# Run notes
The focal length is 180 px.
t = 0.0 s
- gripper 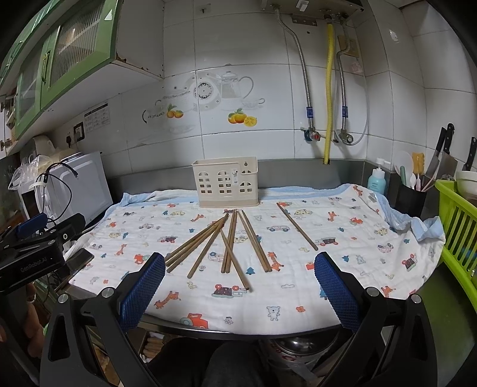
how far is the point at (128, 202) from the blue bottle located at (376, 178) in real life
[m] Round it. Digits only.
0.93
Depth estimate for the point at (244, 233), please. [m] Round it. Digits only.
0.44
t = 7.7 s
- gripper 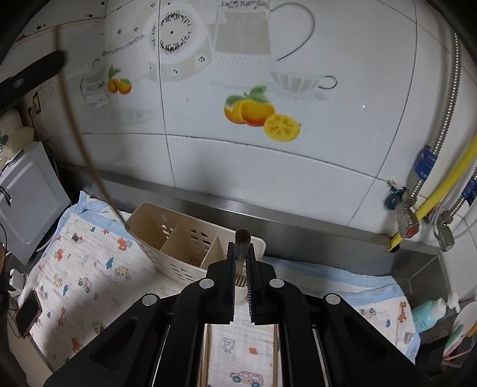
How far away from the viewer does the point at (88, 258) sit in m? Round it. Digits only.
0.32
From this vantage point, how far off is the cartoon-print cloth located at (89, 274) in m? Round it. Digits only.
0.29
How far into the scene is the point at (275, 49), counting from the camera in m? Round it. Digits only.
0.15
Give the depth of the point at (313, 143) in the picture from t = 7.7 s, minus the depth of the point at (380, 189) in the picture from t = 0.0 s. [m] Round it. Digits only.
-0.25
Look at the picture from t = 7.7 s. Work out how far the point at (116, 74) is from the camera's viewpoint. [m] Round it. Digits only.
0.20
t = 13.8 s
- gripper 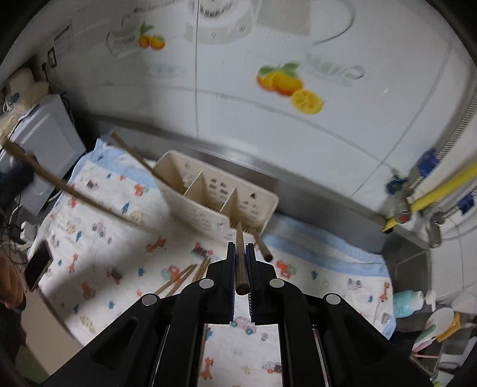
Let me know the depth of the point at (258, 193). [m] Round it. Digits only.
0.27
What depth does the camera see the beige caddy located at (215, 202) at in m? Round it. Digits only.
0.35
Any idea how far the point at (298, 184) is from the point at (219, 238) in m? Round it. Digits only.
0.18
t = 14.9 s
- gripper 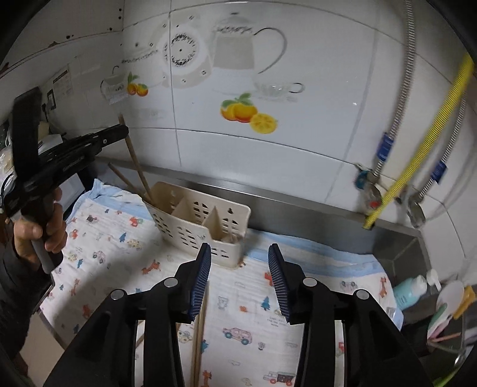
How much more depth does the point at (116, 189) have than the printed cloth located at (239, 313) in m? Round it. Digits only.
0.19
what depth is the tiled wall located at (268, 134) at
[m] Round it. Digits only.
0.30
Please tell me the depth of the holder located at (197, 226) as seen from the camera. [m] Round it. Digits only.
0.28
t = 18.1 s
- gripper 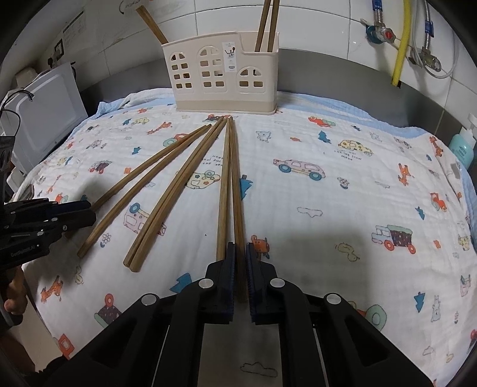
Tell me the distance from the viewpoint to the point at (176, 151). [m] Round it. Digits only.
0.21
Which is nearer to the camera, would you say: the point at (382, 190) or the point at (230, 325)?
point at (230, 325)
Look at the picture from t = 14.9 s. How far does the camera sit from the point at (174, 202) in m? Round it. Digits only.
0.37
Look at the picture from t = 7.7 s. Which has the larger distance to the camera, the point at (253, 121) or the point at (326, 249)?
point at (326, 249)
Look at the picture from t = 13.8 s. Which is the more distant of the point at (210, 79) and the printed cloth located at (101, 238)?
printed cloth located at (101, 238)
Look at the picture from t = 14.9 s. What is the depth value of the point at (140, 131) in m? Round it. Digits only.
0.37
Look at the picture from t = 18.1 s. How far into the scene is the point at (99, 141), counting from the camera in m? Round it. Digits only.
0.28
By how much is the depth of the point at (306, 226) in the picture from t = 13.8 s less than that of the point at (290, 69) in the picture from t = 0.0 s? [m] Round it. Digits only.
0.11
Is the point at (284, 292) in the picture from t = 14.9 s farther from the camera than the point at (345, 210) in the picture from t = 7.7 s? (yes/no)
no
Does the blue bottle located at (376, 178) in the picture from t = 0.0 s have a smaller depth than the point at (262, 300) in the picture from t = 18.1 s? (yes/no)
no
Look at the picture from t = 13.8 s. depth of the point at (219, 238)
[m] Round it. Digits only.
0.33
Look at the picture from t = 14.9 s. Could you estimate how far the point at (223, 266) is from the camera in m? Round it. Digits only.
0.37
